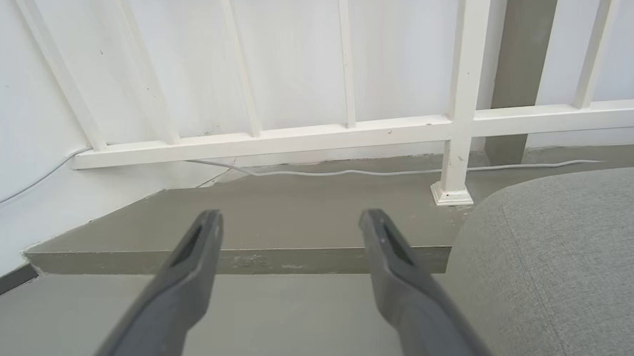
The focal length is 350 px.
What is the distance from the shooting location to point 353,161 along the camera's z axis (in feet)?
3.148

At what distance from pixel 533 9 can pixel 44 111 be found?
1.046 meters

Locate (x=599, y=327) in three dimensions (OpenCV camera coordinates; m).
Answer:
(0.189, 0.101, 0.244)

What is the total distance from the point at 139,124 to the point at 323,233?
54.1cm

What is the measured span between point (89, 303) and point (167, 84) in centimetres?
55.1

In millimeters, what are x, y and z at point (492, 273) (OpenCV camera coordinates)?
(164, 90, 340)

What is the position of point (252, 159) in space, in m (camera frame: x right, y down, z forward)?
(-0.181, -0.054, 0.980)

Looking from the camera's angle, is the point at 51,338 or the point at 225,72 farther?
the point at 225,72

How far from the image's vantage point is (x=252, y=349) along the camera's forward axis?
1.936ft

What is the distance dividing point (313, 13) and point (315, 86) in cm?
17.1

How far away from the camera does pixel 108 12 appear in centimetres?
71.9

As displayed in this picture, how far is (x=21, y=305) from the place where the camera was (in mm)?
723

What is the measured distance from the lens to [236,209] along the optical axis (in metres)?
0.834

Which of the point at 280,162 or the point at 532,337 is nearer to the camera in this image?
the point at 532,337

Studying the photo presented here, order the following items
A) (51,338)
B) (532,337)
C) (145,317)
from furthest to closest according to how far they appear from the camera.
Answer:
1. (51,338)
2. (532,337)
3. (145,317)

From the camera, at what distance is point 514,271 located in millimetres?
317

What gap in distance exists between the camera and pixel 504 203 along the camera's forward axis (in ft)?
1.252

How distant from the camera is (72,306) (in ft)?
2.325

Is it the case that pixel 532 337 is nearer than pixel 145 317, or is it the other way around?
pixel 145 317

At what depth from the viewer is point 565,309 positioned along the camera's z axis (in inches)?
10.42

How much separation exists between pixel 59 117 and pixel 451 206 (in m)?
0.873

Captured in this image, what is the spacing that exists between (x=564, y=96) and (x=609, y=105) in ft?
0.641

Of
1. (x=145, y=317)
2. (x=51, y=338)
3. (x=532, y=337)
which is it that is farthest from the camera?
(x=51, y=338)
